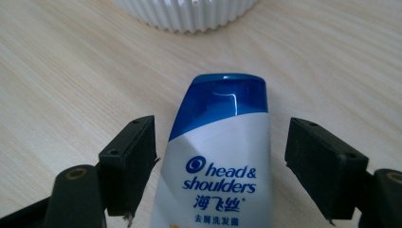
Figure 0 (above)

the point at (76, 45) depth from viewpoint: 15 centimetres
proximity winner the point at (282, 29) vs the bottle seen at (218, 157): the bottle seen at (218, 157)
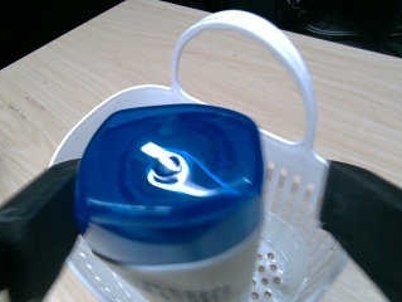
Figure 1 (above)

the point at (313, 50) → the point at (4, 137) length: 41 centimetres
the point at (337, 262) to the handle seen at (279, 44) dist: 10 centimetres
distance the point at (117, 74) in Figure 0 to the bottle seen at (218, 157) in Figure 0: 10 centimetres
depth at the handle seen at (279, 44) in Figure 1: 12 centimetres
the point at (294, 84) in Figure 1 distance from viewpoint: 33 centimetres
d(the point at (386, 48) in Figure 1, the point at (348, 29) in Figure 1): 20 centimetres
